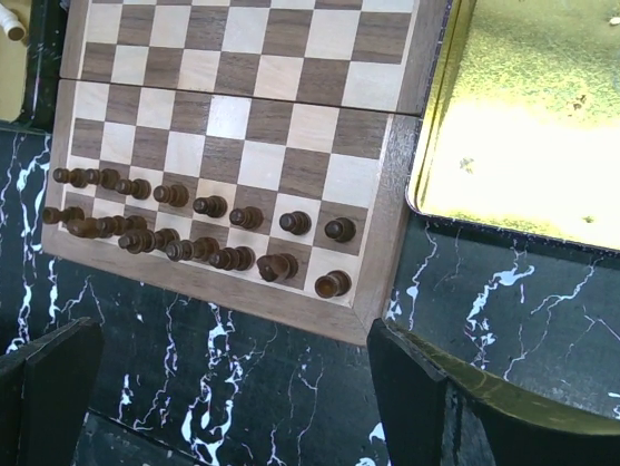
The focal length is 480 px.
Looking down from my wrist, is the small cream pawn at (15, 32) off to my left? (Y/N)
Y

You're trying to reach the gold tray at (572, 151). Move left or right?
right

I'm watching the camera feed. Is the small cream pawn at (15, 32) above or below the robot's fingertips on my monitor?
above

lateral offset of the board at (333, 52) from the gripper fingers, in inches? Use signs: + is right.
+2.3

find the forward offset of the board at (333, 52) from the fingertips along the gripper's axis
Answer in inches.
8.4

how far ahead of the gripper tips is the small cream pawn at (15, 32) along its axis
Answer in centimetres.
35.6

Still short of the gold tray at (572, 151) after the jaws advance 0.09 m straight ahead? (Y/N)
Y

